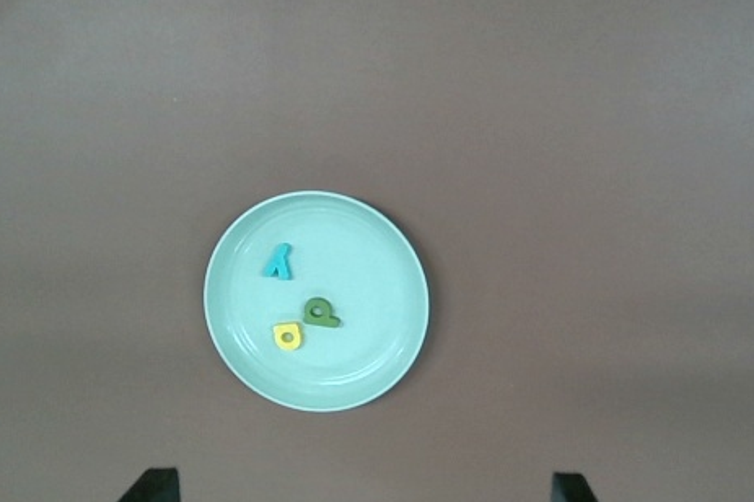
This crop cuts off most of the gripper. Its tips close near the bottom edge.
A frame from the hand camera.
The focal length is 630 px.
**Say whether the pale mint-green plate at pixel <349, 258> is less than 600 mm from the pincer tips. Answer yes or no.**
yes

